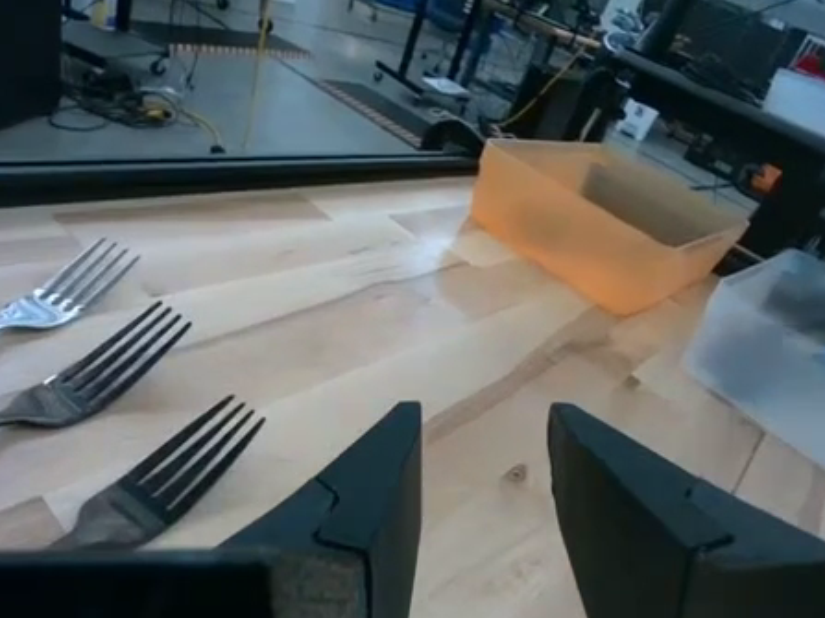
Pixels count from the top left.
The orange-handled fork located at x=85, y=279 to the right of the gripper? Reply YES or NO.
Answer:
NO
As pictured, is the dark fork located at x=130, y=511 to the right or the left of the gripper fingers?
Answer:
left
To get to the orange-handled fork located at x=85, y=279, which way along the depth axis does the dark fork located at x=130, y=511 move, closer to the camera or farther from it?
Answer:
farther
